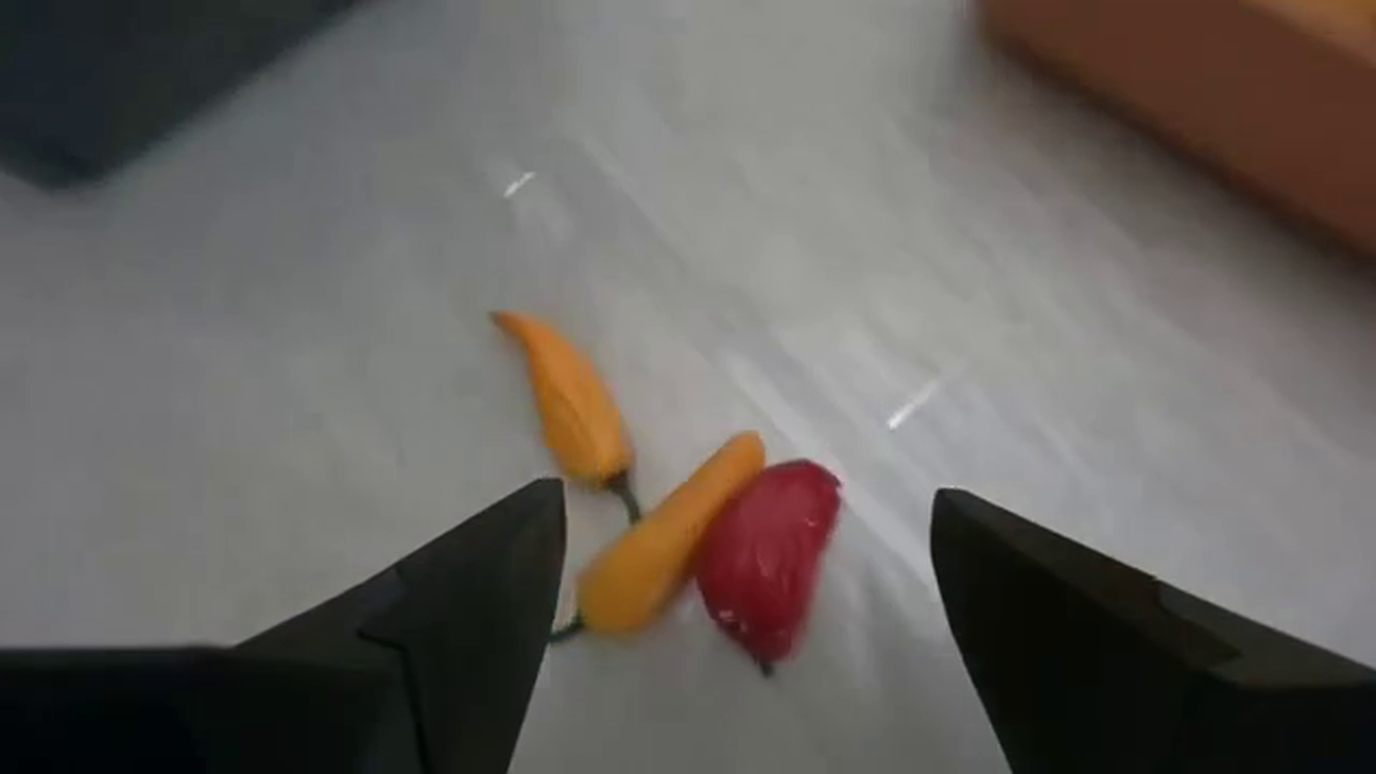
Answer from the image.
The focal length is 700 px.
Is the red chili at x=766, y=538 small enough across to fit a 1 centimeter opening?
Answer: No.
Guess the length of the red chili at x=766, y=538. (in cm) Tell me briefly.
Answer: Maybe 3.7 centimeters.
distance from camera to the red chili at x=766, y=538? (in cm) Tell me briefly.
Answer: It's about 13.9 centimeters away.
